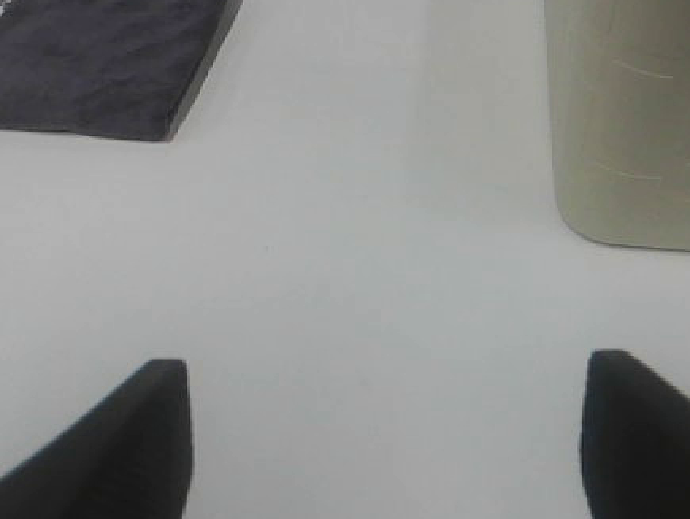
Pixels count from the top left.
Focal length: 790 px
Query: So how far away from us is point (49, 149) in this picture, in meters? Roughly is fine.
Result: 0.50 meters.
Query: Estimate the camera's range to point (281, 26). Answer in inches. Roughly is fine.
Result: 23 inches.
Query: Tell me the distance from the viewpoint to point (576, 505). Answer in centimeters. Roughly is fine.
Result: 36 centimeters.
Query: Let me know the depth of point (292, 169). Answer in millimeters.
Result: 488 millimeters.
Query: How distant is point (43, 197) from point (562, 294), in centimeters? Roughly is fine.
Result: 31 centimeters.
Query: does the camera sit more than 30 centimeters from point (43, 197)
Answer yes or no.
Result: Yes.
